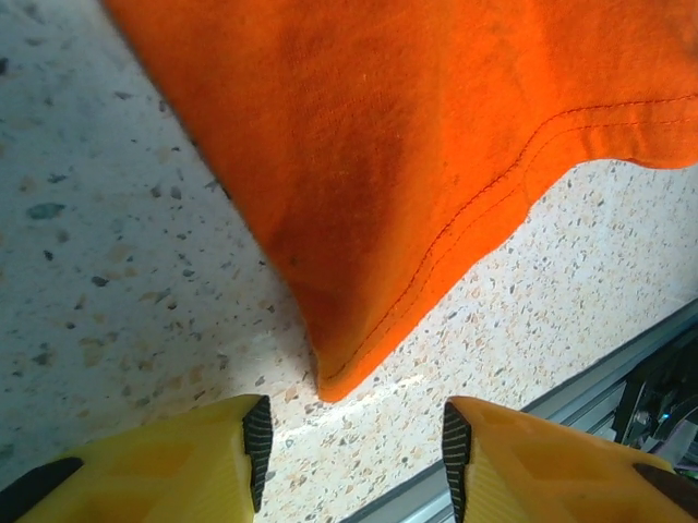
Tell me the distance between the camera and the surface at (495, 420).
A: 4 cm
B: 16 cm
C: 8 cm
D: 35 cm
C
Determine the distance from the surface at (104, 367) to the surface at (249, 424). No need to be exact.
3 cm
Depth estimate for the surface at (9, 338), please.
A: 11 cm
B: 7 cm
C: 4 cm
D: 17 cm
B
